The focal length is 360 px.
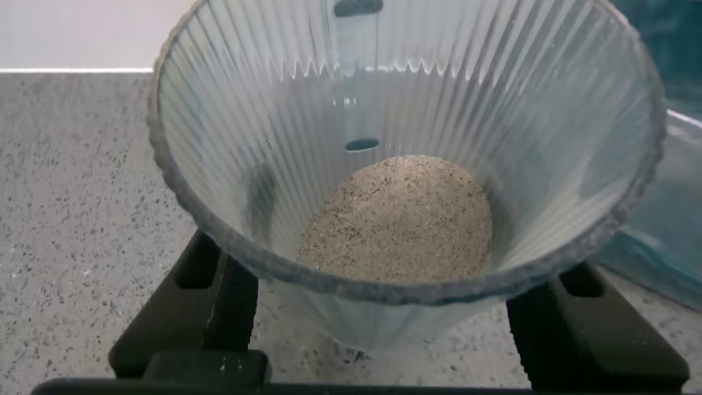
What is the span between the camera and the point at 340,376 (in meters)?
0.205

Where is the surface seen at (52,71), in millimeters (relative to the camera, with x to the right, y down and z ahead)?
(-276, -118, 331)

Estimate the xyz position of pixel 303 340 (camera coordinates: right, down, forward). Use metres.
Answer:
(-0.025, 0.088, 0.215)

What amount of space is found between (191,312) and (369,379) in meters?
0.162

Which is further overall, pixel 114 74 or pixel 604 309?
pixel 114 74

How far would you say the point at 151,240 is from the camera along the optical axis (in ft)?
0.817

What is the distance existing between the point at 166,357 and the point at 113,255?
0.740 feet

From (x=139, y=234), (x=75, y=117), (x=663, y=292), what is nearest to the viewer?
(x=663, y=292)

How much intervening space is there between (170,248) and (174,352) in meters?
0.207

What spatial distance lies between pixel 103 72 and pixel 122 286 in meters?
0.215

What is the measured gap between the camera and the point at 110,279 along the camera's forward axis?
23.6 cm

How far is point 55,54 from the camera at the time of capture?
316 millimetres

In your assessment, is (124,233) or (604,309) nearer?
(604,309)

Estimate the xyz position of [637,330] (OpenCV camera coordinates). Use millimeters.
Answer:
(58, 26, 69)

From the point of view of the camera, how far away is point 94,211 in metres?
0.261

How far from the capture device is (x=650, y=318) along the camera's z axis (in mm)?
214

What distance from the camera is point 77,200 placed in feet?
0.872

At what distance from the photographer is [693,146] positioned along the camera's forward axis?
0.264 metres

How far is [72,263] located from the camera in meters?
0.242

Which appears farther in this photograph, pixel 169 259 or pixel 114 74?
pixel 114 74

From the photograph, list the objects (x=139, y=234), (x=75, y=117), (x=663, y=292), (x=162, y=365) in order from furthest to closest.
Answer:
(x=75, y=117), (x=139, y=234), (x=663, y=292), (x=162, y=365)

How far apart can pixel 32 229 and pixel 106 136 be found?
0.291 ft
